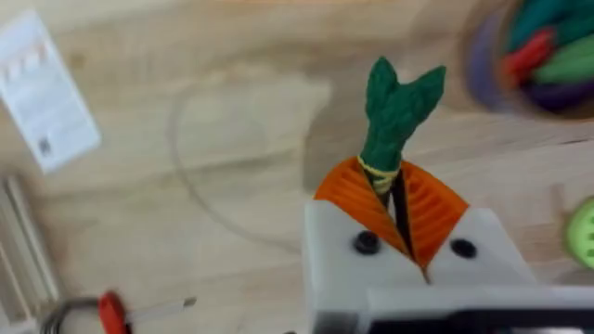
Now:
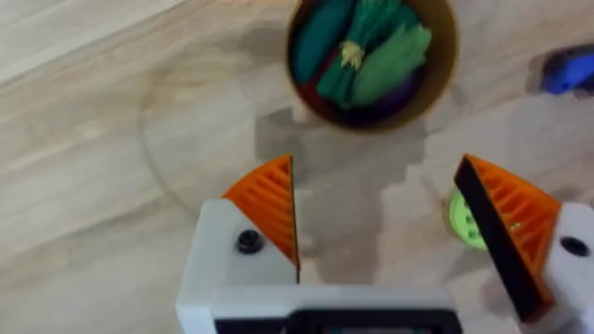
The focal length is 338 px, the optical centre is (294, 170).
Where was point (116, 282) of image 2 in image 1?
[236, 223]
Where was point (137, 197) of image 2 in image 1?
[275, 148]
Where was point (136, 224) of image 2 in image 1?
[268, 173]
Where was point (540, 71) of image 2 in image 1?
out of view
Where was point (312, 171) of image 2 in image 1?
[446, 158]
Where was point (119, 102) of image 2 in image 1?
[280, 58]
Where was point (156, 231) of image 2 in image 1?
[284, 183]
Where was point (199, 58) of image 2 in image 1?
[363, 32]
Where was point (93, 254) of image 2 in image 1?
[222, 192]
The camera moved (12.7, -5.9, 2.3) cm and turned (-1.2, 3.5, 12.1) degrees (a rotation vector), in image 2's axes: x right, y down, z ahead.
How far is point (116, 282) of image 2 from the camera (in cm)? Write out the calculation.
Same point in image 1: (236, 223)
Lens distortion: small
With the camera's turn undone = (236, 223) rotated by (1.2, -3.5, -12.1) degrees = (227, 230)
Disparity in x = 227 - 116 = 111 px
Pixels from centre = 227 - 294 = -67 px
Depth = (focal length * move right - pixels from centre * move ahead) / disparity = (338 * 12.7 - (-67) * 2.3) / 111 = (4292.6 - (-154.1)) / 111 = 4446.7 / 111 = 40.1 cm
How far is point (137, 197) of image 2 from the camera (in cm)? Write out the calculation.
Same point in image 1: (275, 148)
Lens distortion: small
With the camera's turn undone = (275, 148) rotated by (1.2, -3.5, -12.1) degrees = (249, 147)
Disparity in x = 249 - 137 = 112 px
Pixels from centre = 249 - 294 = -45 px
Depth = (focal length * move right - pixels from centre * move ahead) / disparity = (338 * 12.7 - (-45) * 2.3) / 112 = (4292.6 - (-103.5)) / 112 = 4396.1 / 112 = 39.3 cm
